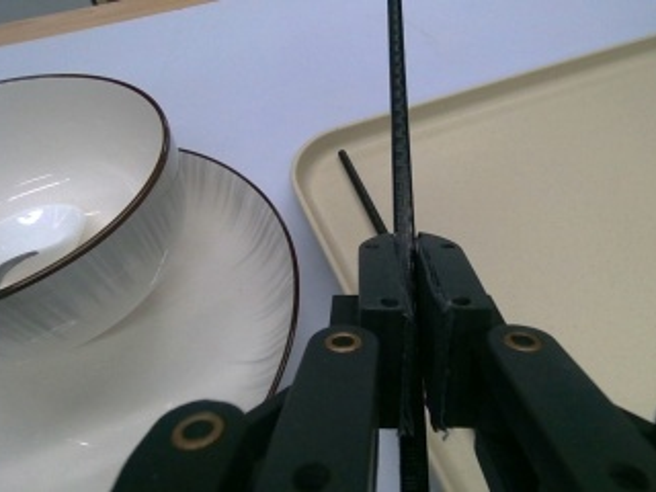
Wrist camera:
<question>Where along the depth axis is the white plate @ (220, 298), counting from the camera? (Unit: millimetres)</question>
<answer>190 millimeters or so.</answer>
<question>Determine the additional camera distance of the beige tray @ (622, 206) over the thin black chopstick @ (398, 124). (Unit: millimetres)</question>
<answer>The gap is 90 millimeters.</answer>
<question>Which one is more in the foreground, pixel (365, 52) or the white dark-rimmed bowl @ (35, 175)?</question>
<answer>The white dark-rimmed bowl @ (35, 175) is nearer the lens.</answer>
